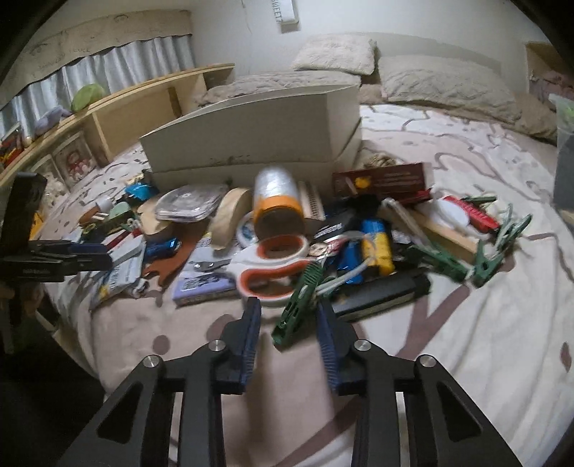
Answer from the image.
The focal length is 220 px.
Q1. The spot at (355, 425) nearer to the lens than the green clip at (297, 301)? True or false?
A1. True

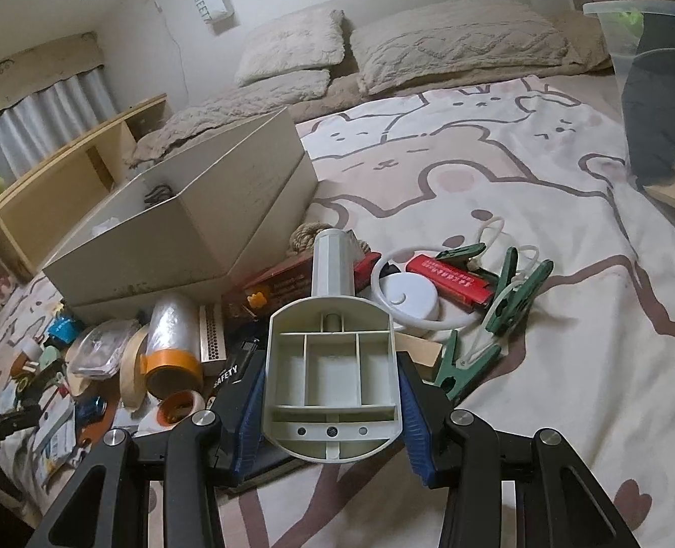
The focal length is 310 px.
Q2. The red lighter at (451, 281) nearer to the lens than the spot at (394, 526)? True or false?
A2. False

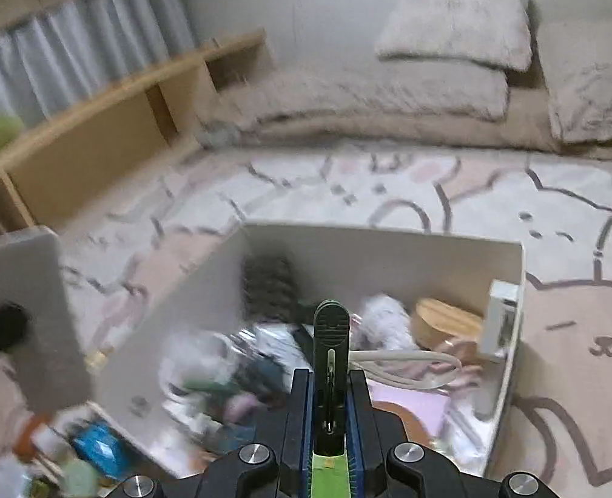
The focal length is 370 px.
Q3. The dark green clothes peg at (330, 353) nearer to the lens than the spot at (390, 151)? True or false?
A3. True

